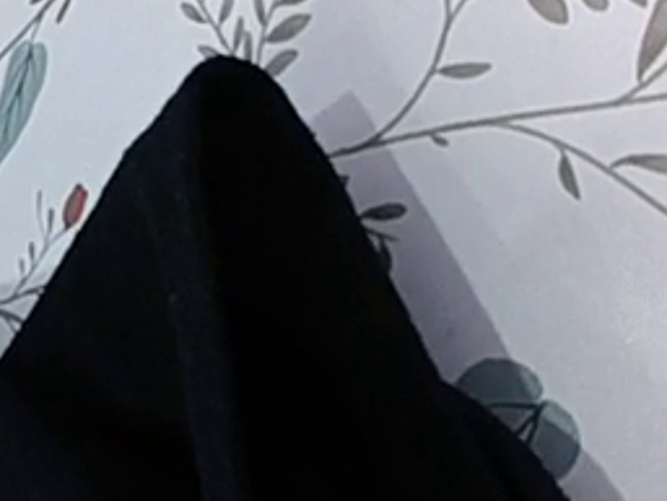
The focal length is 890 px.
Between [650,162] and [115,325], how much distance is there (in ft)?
0.27

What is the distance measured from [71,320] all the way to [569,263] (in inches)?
3.11

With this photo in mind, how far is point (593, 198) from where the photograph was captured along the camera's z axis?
10.7cm

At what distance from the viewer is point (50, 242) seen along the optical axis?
16.1 cm

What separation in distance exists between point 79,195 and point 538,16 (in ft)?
0.29

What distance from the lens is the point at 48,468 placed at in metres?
0.14

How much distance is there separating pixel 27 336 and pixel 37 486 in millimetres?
27

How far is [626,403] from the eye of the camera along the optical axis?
0.333 feet

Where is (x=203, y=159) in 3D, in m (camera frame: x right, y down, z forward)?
(-0.015, -0.011, 0.105)

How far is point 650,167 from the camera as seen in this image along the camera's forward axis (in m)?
0.10

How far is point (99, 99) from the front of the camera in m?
0.16

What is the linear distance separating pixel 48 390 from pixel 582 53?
10.0 cm

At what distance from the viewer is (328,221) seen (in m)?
0.11

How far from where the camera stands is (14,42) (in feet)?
0.57

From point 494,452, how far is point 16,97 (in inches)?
4.77

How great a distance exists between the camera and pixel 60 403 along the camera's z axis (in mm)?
142

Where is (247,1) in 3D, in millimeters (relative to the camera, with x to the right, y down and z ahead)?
(-13, -41, 140)

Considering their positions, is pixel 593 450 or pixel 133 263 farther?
pixel 133 263

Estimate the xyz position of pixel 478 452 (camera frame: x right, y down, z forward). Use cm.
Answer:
(1.8, 2.4, 10.5)
